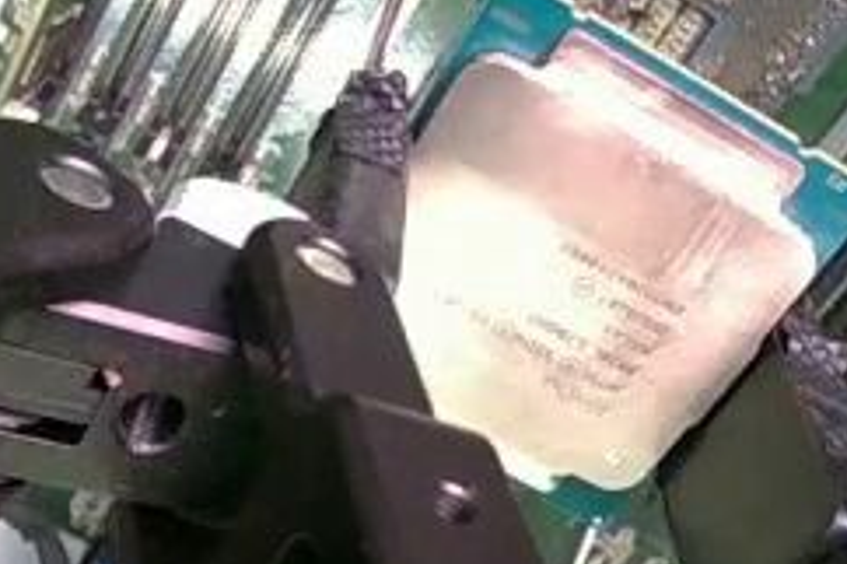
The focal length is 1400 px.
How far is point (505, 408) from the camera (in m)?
0.152
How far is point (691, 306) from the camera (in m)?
0.144
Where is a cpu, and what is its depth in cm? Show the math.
Location: (621, 299)
Opposite edges: (409, 154), (744, 359)
Size in pixels = sqrt((744 - 409)^2 + (359 - 154)^2) = 393 px
Real size: about 4.2 cm
Depth = focal length * real size / size in pixels = 1400 * 4.2 / 393 = 15.0 cm
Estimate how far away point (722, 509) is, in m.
0.145
